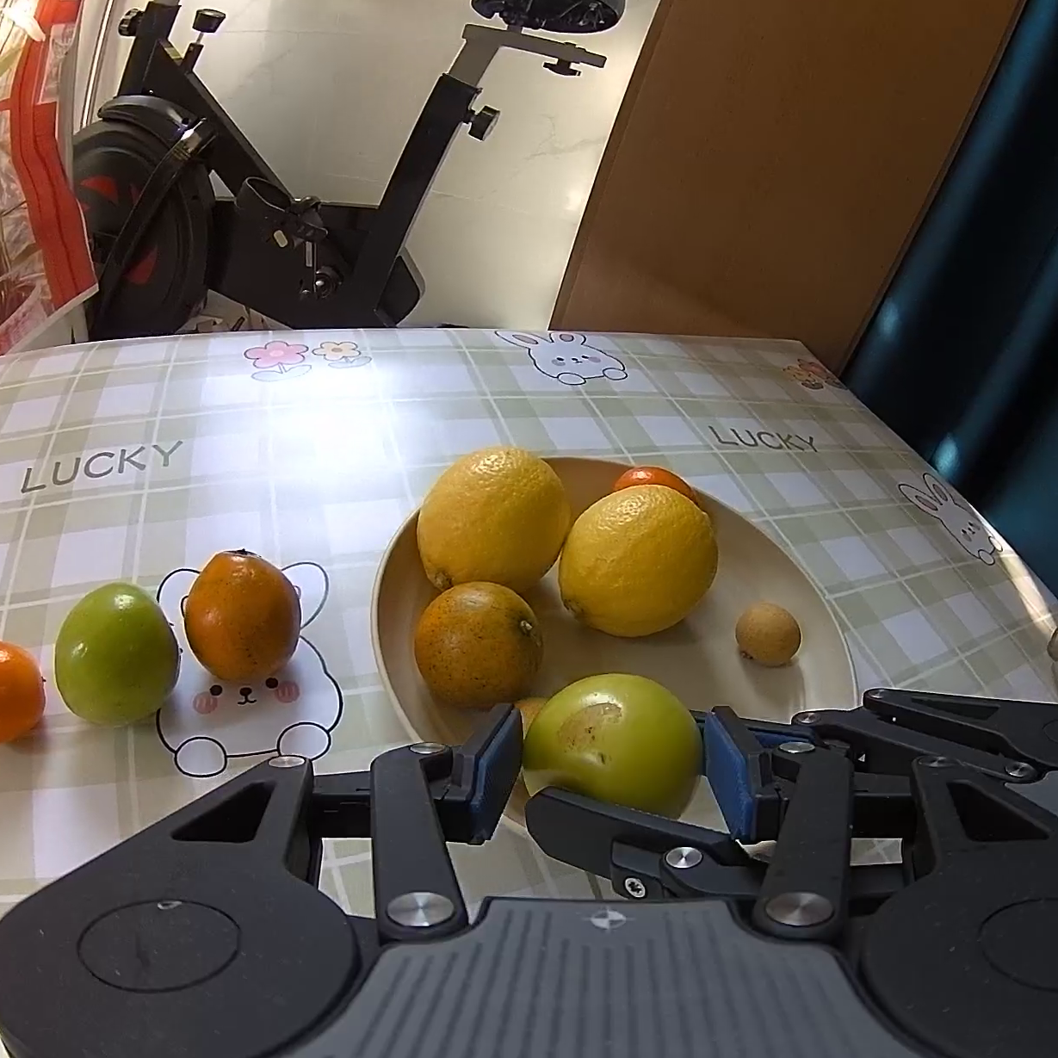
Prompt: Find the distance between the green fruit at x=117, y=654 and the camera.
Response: 15.3 cm, roughly.

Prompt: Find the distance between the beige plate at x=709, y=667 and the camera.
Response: 26.6 cm, roughly.

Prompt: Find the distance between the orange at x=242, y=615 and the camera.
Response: 17.9 cm, roughly.

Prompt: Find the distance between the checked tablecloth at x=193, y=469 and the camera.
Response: 25.9 cm, roughly.

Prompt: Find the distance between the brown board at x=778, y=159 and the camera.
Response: 49.5 cm, roughly.

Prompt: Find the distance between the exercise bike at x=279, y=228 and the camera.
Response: 65.7 cm, roughly.

